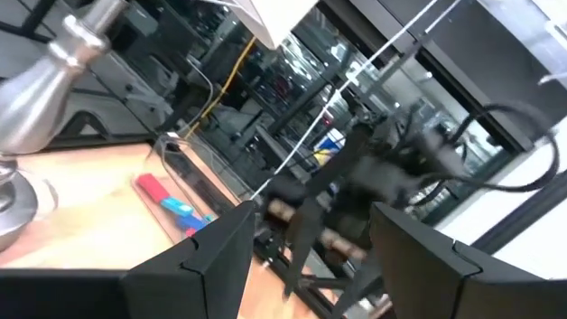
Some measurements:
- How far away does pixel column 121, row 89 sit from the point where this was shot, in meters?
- 2.777 m
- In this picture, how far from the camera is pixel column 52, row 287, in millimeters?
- 35 mm
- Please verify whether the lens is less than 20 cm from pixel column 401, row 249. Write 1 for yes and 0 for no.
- 1
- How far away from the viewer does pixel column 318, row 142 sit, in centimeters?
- 148.3 cm
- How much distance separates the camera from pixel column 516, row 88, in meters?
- 3.040 m
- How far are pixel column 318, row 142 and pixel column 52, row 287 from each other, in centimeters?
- 146.5 cm
